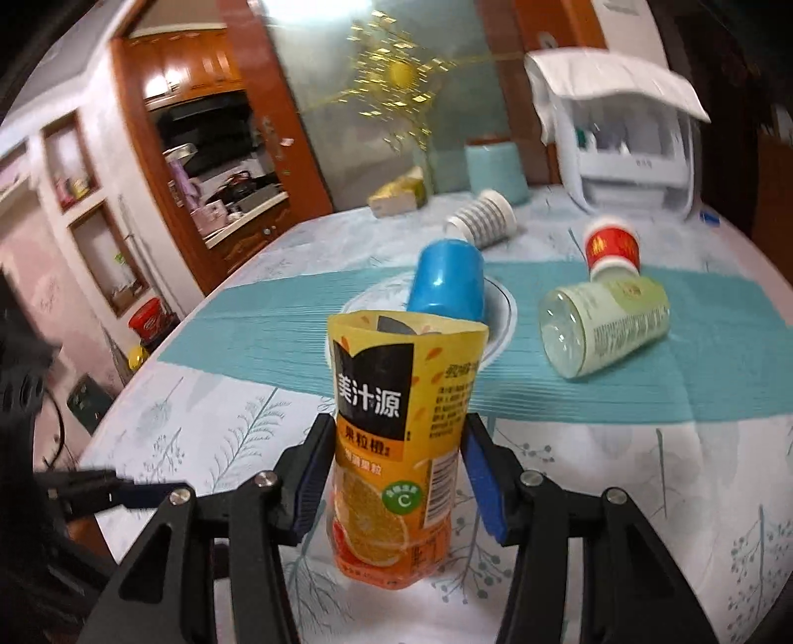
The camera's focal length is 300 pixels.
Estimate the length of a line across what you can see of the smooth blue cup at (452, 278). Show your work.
Physical size ~ 6.3 cm
Edges: (415, 272), (483, 283)
Size in pixels = sqrt((483 - 415)**2 + (283 - 272)**2) = 69 px
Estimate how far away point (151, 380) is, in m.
0.393
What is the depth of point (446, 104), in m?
0.542
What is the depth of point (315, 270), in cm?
49.5
